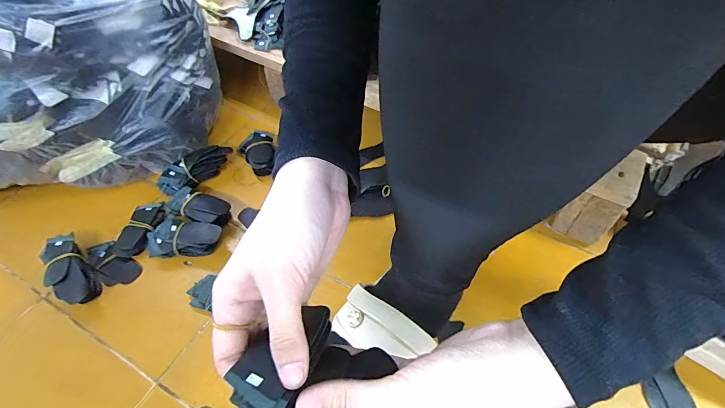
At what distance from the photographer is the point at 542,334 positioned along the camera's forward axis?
186 millimetres

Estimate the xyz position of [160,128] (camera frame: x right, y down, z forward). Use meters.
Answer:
(-0.287, -0.108, 0.544)

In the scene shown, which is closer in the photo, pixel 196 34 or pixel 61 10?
pixel 61 10

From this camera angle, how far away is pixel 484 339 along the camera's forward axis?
200 millimetres

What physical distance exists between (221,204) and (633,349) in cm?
47.5

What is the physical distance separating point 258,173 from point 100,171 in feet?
0.714

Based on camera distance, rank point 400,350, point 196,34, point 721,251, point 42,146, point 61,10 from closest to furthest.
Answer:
point 721,251 < point 400,350 < point 61,10 < point 42,146 < point 196,34

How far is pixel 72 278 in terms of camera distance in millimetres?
455

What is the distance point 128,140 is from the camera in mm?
532

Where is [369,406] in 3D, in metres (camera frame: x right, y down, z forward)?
(0.003, 0.100, 0.189)

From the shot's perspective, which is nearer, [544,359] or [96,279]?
[544,359]

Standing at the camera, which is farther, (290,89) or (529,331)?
(290,89)

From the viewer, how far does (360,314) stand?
371 mm

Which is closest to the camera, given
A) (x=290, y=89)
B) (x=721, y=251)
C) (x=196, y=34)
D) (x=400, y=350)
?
(x=721, y=251)

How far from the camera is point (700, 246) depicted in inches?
6.82

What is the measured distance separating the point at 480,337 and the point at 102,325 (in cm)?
45.7

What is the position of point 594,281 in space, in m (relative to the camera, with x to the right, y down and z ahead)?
(0.116, 0.039, 0.191)

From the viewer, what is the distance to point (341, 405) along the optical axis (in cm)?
19.1

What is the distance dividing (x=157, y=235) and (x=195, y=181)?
10.7 cm

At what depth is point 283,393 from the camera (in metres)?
0.202

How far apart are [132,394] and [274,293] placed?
43.8 cm

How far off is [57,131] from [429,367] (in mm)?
544

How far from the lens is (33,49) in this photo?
42.8 cm
